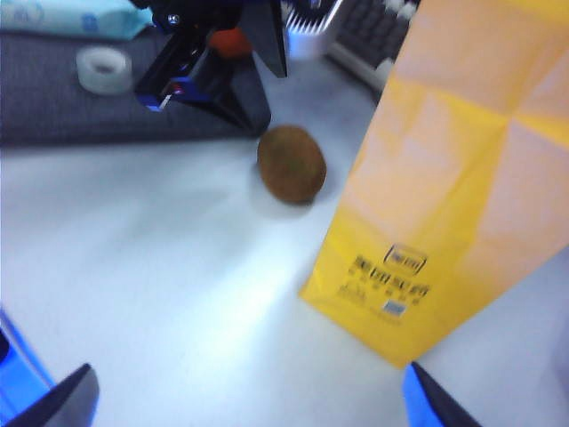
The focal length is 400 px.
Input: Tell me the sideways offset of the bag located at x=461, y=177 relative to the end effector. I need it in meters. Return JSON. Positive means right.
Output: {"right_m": 0.080}
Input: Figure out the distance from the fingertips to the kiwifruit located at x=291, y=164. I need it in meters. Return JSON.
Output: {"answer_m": 0.256}
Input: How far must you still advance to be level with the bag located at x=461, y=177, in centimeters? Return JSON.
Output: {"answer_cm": 9.3}
